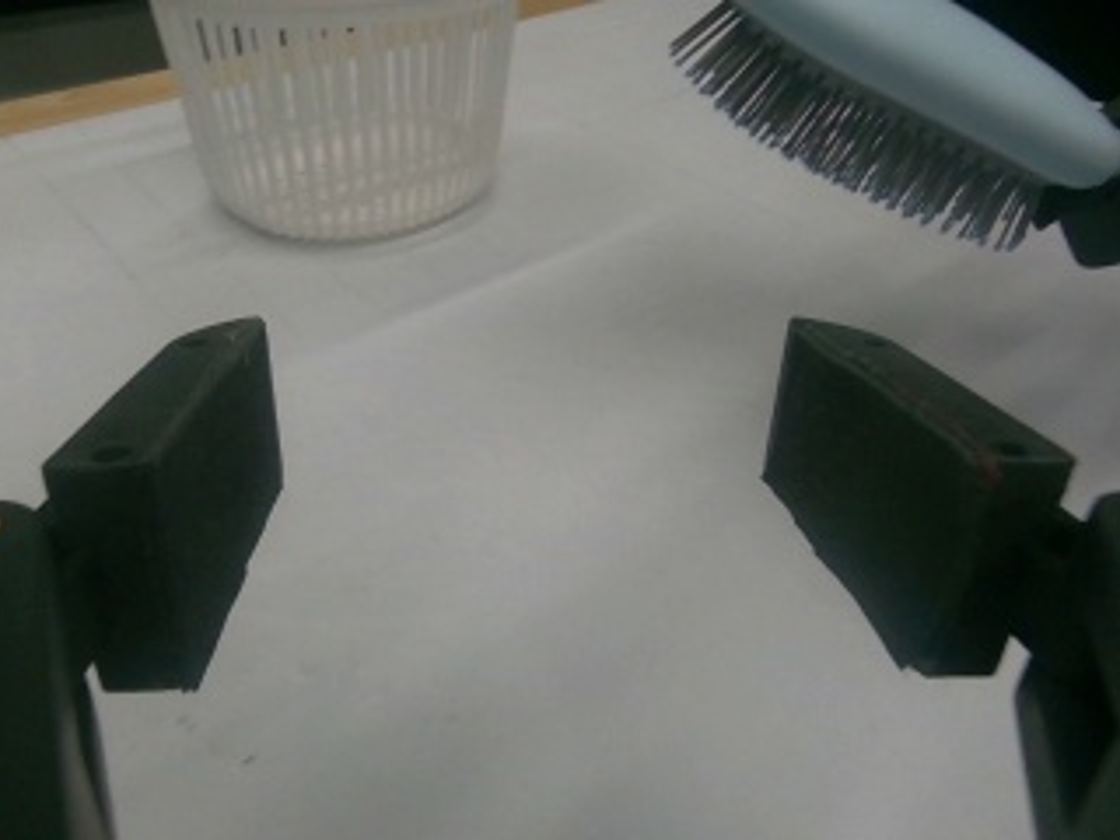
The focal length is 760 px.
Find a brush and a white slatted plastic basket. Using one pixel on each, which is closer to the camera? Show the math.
Brush: pixel (887, 89), depth ≈ 18.3 cm
White slatted plastic basket: pixel (344, 92), depth ≈ 25.6 cm
Depths: 18.3 < 25.6
Closer to the camera: brush
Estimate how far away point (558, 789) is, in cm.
15.2
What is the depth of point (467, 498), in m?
0.208
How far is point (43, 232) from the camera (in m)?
0.298
